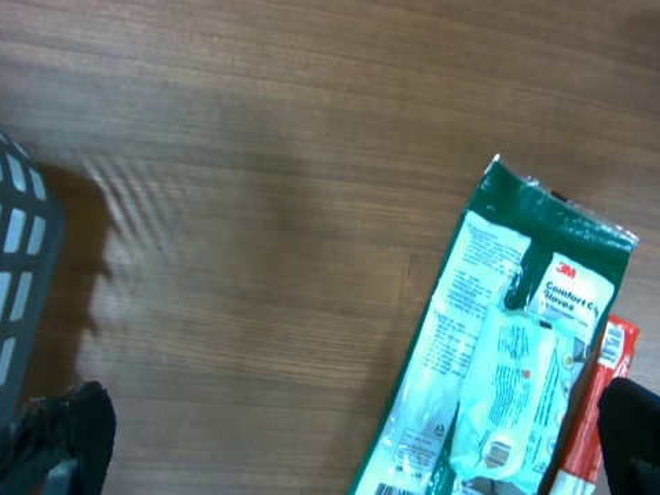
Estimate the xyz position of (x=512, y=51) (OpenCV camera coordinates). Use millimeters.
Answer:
(145, -156, 342)

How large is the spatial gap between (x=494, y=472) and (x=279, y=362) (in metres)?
0.157

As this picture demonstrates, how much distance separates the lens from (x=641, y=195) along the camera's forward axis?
33.9cm

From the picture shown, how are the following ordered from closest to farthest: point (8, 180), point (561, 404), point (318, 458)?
point (8, 180), point (561, 404), point (318, 458)

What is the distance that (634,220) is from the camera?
337 mm

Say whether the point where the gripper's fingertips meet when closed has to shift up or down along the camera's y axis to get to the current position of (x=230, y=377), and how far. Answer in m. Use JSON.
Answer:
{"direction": "down", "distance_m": 0.054}

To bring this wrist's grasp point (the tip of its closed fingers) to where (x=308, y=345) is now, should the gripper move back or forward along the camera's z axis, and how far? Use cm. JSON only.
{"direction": "forward", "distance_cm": 21.8}

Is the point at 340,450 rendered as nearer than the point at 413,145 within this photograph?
Yes

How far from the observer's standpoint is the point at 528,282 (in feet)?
1.024

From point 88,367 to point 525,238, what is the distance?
1.023 ft

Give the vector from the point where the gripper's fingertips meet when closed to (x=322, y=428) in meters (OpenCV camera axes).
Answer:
(-0.012, 0.091, 0.214)

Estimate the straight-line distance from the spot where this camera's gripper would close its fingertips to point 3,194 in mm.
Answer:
215

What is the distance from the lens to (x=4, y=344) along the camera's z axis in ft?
0.828

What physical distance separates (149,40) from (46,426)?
1.031 feet

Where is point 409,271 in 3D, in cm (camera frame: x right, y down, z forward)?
(5.8, 1.7, 32.1)

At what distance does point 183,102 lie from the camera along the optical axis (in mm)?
322

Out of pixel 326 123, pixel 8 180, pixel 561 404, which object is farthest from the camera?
pixel 326 123

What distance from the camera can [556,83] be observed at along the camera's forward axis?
342mm

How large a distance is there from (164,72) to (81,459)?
30.0 centimetres

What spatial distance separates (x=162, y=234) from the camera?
313mm

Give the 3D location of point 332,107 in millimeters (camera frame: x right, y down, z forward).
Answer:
(2, -102, 328)

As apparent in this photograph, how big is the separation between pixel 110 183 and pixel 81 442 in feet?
0.880

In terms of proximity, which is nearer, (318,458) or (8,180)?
(8,180)

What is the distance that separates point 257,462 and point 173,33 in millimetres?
304

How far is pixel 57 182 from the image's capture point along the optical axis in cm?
31.2

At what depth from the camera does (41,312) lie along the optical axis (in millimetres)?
304
